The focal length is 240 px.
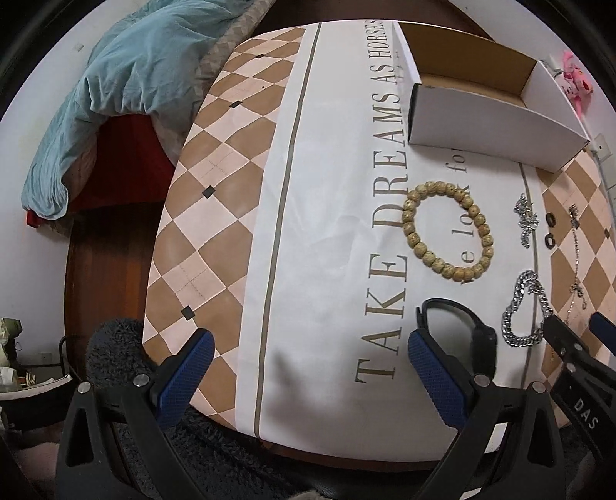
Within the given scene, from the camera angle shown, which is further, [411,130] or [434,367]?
[411,130]

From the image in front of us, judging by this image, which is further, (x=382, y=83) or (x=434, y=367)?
(x=382, y=83)

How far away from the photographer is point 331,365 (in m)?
0.162

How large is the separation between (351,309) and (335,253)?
4.3 centimetres

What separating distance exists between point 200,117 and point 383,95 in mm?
230

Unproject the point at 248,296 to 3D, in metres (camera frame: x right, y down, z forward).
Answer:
(-0.049, 0.028, 0.186)

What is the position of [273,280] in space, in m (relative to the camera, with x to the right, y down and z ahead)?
(-0.028, 0.015, 0.183)

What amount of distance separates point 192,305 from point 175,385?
142mm

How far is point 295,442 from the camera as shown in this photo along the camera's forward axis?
15.7cm

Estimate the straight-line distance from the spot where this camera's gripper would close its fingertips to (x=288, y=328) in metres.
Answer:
0.049

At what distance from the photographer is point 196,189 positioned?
22.0 cm

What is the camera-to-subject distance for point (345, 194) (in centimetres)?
18.1

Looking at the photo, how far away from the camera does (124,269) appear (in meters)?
0.826

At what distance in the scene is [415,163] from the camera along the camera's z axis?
17.0 cm

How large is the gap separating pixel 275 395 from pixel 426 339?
13.1 centimetres

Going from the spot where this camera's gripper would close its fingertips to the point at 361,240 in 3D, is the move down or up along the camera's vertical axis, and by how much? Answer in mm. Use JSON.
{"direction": "up", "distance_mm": 50}

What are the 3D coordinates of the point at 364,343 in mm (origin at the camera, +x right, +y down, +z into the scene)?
(40, 59, 159)

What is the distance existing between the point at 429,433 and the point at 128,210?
50.99 inches

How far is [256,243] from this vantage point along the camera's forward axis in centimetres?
19.2

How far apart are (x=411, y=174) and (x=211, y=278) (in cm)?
19.3

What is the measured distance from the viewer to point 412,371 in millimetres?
147

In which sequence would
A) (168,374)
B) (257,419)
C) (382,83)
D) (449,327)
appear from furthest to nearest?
(382,83)
(257,419)
(449,327)
(168,374)

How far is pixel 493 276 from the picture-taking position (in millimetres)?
142

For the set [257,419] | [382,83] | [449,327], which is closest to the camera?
[449,327]

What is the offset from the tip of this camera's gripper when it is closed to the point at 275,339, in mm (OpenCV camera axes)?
(-25, 25, 45)

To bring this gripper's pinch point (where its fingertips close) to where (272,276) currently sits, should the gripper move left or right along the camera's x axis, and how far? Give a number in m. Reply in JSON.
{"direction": "left", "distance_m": 0.029}

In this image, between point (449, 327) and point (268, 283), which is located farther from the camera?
point (268, 283)
